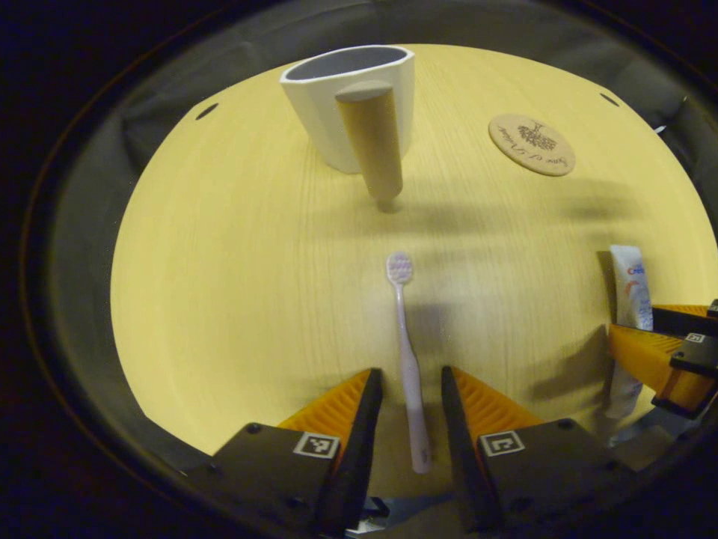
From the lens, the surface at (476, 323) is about 5.3 inches away.
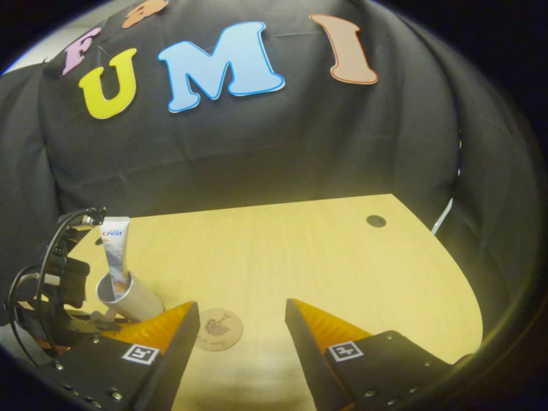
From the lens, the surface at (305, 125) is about 19.9 inches away.
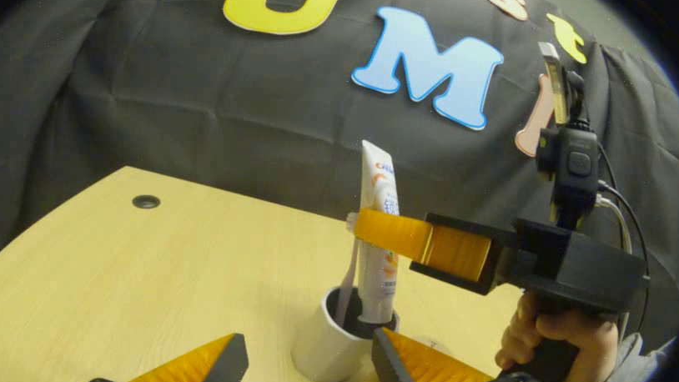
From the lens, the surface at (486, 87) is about 26.0 inches away.
